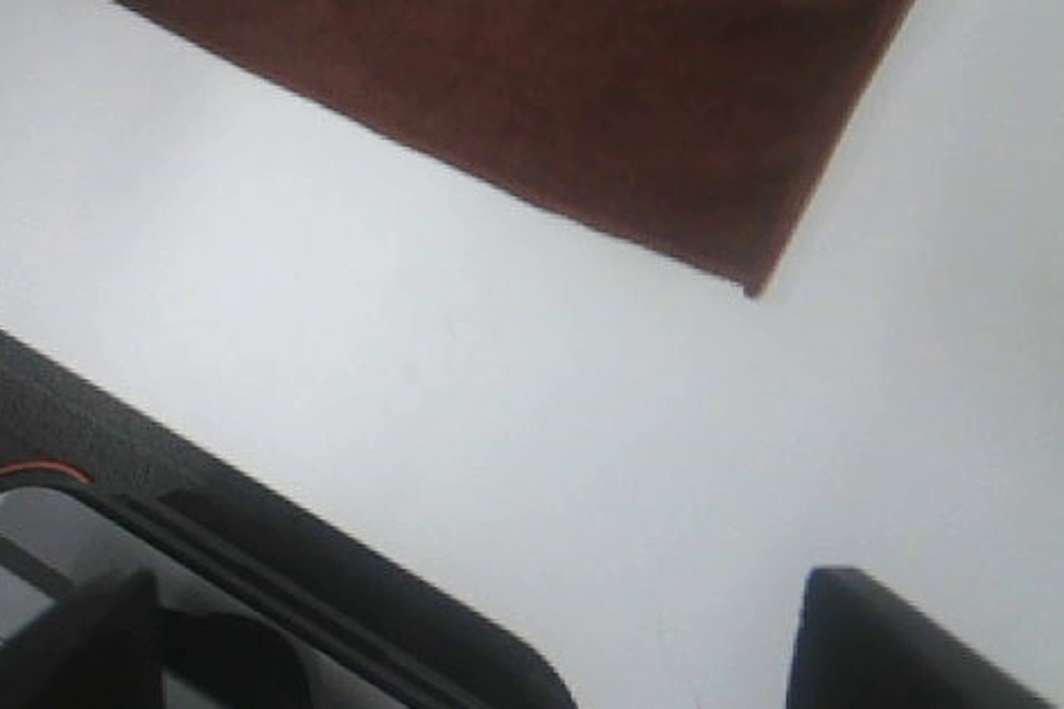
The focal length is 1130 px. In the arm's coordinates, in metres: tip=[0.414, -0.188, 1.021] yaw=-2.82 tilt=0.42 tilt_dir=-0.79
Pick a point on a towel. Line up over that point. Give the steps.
Towel: pixel (518, 14)
Going straight down, the gripper lands at: (610, 454)
Error right in the picture: about -0.036 m
Error up in the picture: about 0.160 m
Picture right, in the arm's axes = (cos(yaw), sin(yaw)) = (cos(-2.82), sin(-2.82)) = (-0.949, -0.316)
Picture up, in the arm's axes = (-sin(yaw), cos(yaw)) = (0.316, -0.949)
Move = error right * picture right + error up * picture up = -0.036 * (-0.949, -0.316) + 0.160 * (0.316, -0.949) = (0.085, -0.140) m
Goal = tip + move = (0.414, -0.188) + (0.085, -0.140) = (0.499, -0.328) m
Length of the move = sqrt(0.085^2 + (-0.140)^2) = 0.164 m
Lined up to begin with (within 0.02 m)? 0.164 >= 0.02, so no
